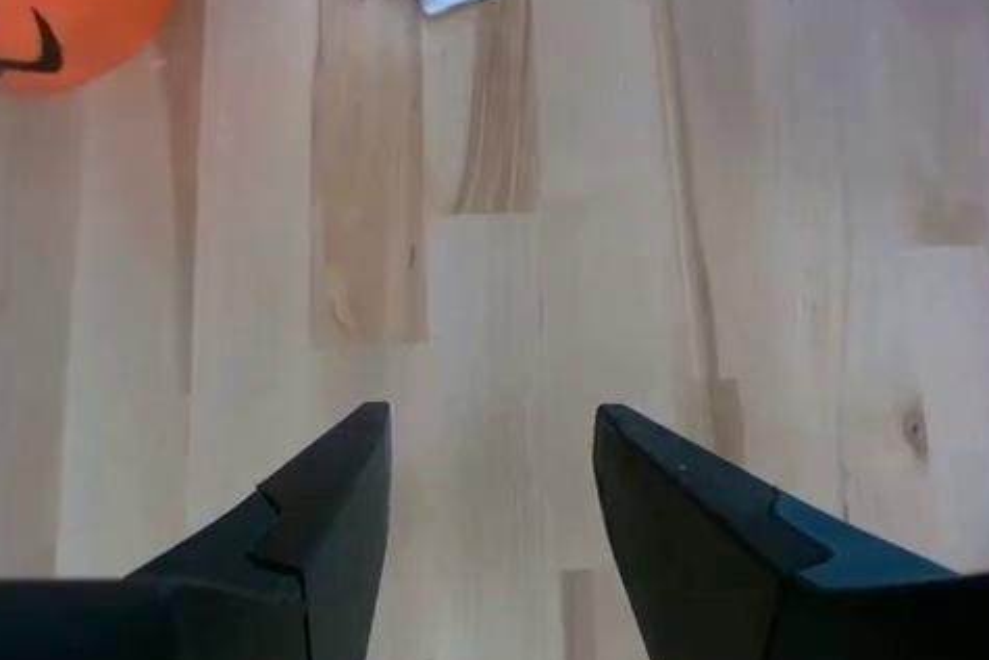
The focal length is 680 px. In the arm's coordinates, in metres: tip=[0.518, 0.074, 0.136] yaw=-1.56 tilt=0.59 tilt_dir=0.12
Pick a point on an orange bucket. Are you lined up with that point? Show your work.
Orange bucket: pixel (36, 21)
Where the gripper would land: (505, 465)
Gap right in the image ≈ -0.152 m
Gap up in the image ≈ 0.144 m
Image right, in the arm's axes = (cos(yaw), sin(yaw)) = (cos(-1.56), sin(-1.56)) = (0.011, -1.000)
Image up, in the arm's axes = (-sin(yaw), cos(yaw)) = (1.000, 0.011)
Move = gap right × image right + gap up × image up = -0.152 × (0.011, -1.000) + 0.144 × (1.000, 0.011) = (0.142, 0.154) m
Target = tip + move = (0.518, 0.074) + (0.142, 0.154) = (0.660, 0.228) m
Distance to move = √(0.142² + 0.154²) = 0.209 m
Lined up (within 0.02 m)? 0.209 ≥ 0.02, so no
